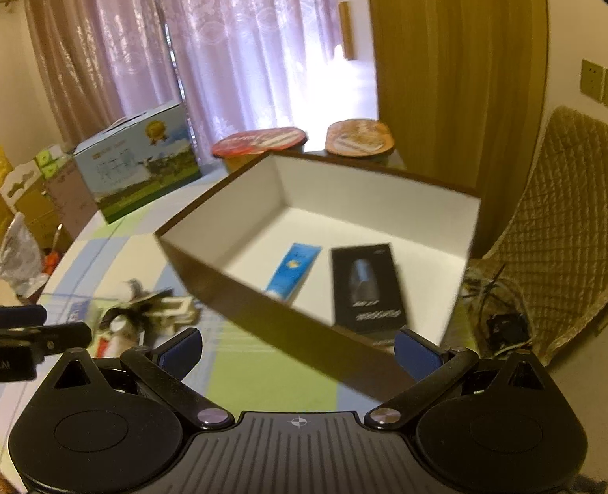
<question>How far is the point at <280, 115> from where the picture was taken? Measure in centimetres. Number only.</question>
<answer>142.5</answer>
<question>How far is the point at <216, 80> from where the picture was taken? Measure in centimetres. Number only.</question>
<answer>131.4</answer>
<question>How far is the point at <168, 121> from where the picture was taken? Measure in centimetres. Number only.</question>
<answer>57.2</answer>
